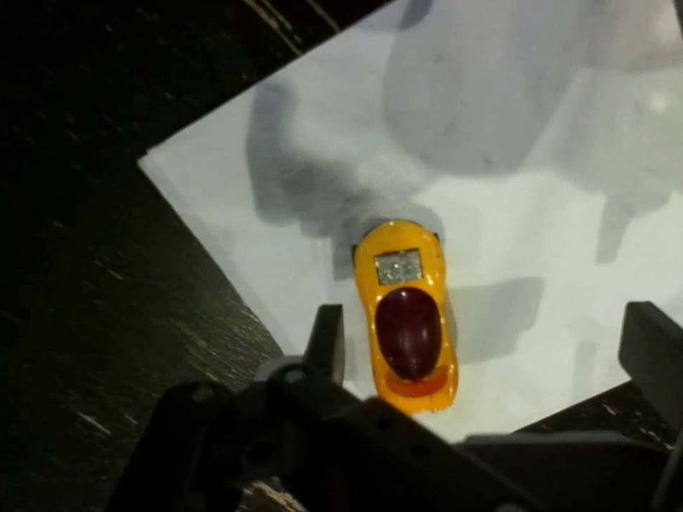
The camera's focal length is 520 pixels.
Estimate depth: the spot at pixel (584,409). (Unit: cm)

It's roughly 21.1 cm from the lens.

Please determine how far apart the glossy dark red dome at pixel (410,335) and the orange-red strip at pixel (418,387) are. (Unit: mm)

Around 23 mm.

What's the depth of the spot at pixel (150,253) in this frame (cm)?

It's about 18.3 cm away.

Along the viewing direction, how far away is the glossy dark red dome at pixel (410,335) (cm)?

That's 16.6 cm.

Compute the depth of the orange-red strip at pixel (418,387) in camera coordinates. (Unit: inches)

Maybe 7.0 in.

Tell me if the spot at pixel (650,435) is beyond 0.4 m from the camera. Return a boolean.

false

